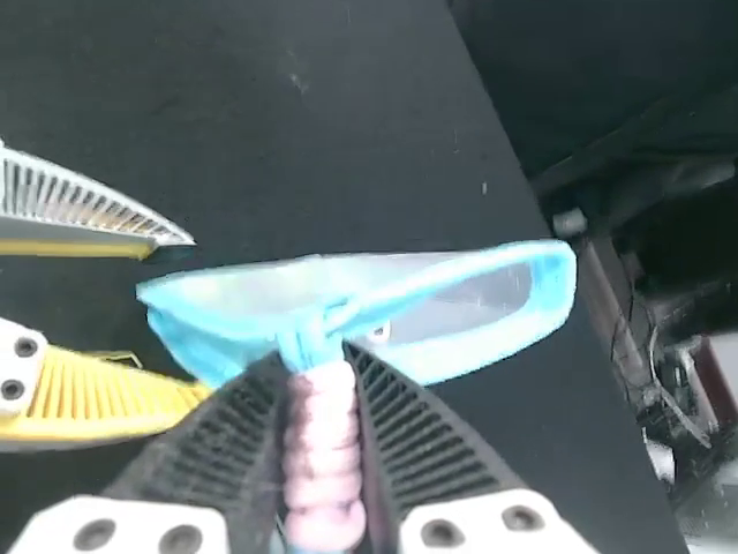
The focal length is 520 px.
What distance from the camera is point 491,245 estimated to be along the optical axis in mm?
451

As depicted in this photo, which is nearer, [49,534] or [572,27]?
[49,534]

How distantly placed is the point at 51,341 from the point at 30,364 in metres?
0.197

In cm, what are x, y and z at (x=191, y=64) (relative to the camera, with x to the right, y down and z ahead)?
(-12.3, -14.9, 38.1)

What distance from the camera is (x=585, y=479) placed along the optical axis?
422 mm

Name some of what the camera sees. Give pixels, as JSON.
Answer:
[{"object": "pouch", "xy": [437, 289]}]

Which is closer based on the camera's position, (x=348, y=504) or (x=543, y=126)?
(x=348, y=504)

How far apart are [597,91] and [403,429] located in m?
0.642

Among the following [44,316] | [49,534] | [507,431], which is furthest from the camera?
[507,431]

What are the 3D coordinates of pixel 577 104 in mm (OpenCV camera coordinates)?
(266, -205, 652)

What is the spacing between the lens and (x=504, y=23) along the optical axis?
65.3cm

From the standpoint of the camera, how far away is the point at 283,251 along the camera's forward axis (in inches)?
14.51

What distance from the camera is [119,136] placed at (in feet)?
1.135

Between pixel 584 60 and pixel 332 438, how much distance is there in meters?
0.638

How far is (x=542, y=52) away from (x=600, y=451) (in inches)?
18.35

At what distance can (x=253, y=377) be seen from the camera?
0.368ft

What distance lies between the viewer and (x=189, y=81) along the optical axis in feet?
1.234

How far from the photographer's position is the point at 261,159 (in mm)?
382
